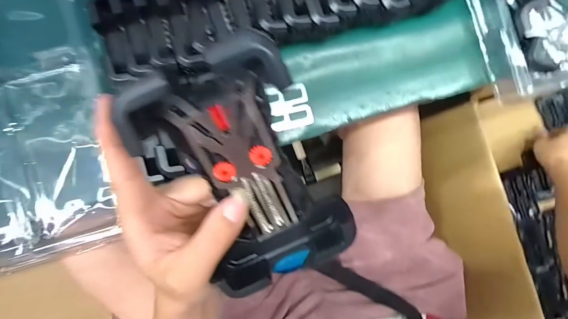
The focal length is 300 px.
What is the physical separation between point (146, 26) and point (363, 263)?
0.42 metres

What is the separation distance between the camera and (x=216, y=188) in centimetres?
18.5

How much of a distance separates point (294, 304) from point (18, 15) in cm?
51.5

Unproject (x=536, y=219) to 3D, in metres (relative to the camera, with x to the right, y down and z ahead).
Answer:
(0.511, 0.122, 0.605)

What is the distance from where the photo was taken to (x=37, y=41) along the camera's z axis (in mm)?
352

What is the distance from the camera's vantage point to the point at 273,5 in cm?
32.2

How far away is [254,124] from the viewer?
0.17 m

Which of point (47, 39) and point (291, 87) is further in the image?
point (47, 39)

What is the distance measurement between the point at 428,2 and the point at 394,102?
4.04 inches

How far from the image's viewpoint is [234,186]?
186mm

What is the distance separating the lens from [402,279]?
1.419 feet

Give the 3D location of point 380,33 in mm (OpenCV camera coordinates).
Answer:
(107, -140, 331)

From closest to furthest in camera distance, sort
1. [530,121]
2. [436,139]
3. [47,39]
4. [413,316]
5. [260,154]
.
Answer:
[260,154]
[47,39]
[413,316]
[436,139]
[530,121]

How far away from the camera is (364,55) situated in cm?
32.9

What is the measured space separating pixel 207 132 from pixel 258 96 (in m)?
0.04

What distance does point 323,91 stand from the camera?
0.32 meters

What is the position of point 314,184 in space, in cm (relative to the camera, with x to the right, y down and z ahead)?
(8.9, 7.3, 88.1)

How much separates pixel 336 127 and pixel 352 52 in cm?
8.5

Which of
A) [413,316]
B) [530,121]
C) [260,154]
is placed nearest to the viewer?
[260,154]

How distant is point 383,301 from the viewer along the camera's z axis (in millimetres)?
448

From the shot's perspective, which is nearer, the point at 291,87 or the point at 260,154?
the point at 260,154

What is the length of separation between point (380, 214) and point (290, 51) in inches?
9.59

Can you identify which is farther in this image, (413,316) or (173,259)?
(413,316)
